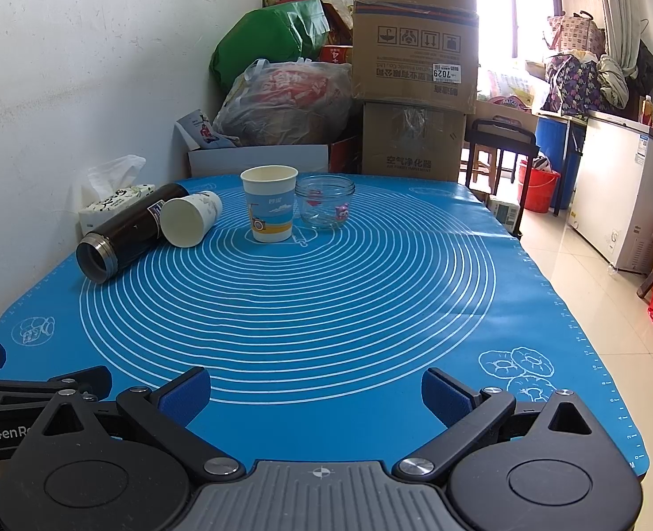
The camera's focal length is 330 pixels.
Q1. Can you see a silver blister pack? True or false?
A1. false

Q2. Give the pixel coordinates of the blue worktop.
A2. (x=323, y=302)

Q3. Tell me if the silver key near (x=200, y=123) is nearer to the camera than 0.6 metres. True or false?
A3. I can't find the silver key in this picture.

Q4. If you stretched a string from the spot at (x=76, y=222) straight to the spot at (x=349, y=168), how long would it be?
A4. distance from the spot at (x=76, y=222) to the spot at (x=349, y=168) is roughly 0.636 metres

